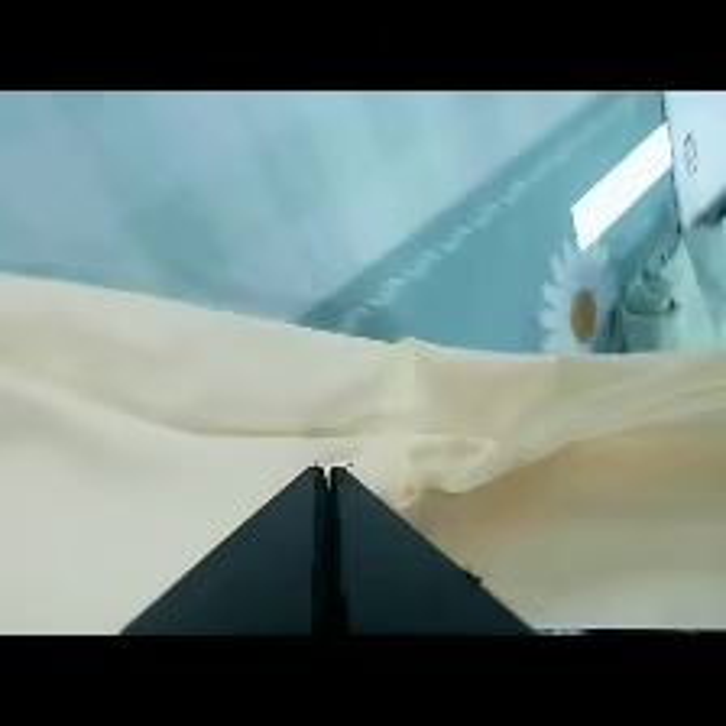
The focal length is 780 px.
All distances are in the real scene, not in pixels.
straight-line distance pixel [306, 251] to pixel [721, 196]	49.1cm.
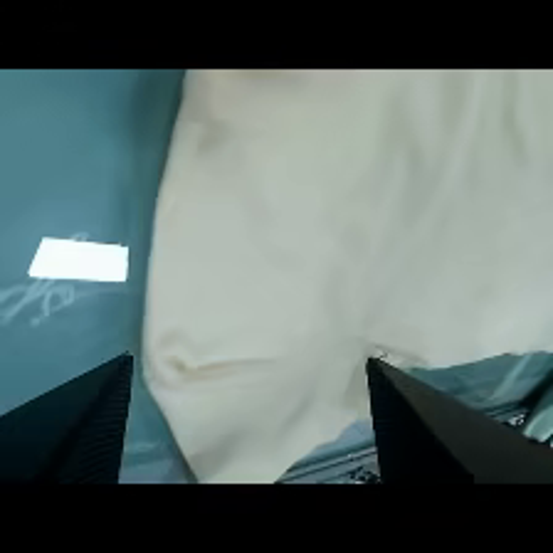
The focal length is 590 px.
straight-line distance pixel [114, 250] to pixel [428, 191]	18.1cm.
